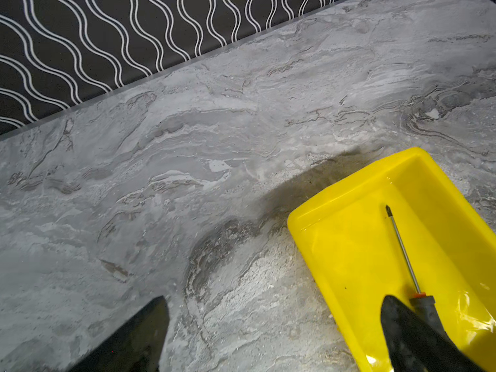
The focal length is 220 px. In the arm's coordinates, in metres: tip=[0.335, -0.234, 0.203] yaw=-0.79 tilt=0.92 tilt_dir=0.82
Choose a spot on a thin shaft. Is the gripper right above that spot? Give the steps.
Thin shaft: at (389, 210)
Spot straight below the gripper: (283, 306)
Gap right in the picture ≈ 0.142 m
Gap up in the picture ≈ 0.105 m
Picture right, in the arm's axes = (cos(yaw), sin(yaw)) = (cos(-0.79), sin(-0.79)) = (0.704, -0.710)
Picture up, in the arm's axes = (-sin(yaw), cos(yaw)) = (0.710, 0.704)
Move = gap right * picture right + gap up * picture up = 0.142 * (0.704, -0.710) + 0.105 * (0.710, 0.704) = (0.175, -0.027) m
Goal = tip + move = (0.335, -0.234) + (0.175, -0.027) = (0.510, -0.261) m
Length of the move = sqrt(0.175^2 + (-0.027)^2) = 0.177 m
Lined up (within 0.02 m)? 0.177 >= 0.02, so no
